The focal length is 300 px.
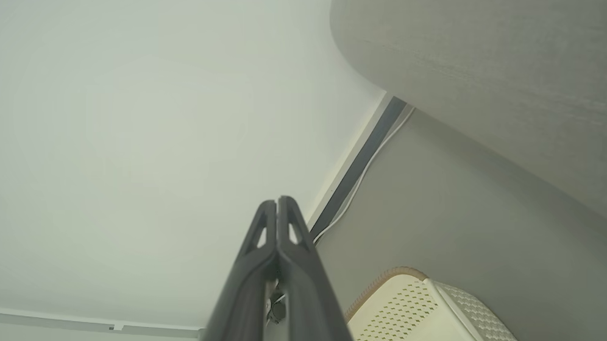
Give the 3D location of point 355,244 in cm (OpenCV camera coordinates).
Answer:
(13.3, 19.2, 78.4)

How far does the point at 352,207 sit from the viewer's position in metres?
0.840

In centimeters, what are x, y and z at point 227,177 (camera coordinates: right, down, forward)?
(-19.1, 1.7, 73.2)

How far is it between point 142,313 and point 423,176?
0.871 meters

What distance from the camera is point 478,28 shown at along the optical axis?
0.202 metres

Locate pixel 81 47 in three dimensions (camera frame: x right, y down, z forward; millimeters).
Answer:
(-406, -227, 509)

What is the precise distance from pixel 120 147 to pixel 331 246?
602 mm

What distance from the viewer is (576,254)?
1.347 ft

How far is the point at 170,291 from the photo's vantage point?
837 millimetres

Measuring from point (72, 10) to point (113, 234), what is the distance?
49.6cm

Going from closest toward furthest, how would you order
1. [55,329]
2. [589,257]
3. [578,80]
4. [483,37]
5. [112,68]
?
[578,80], [483,37], [589,257], [112,68], [55,329]

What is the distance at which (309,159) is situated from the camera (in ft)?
2.591

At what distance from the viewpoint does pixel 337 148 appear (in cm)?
80.3

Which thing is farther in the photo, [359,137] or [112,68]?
[359,137]

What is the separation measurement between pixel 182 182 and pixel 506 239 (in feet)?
2.133

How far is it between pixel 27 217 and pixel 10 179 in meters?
0.098

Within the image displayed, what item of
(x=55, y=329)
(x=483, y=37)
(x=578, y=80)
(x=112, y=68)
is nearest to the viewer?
(x=578, y=80)

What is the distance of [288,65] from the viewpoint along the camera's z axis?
65.8cm

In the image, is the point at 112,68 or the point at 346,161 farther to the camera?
the point at 346,161

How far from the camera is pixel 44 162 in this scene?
0.572m

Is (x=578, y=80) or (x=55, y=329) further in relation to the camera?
(x=55, y=329)

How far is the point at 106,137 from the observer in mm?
593

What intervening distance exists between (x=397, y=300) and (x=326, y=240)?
0.422 m
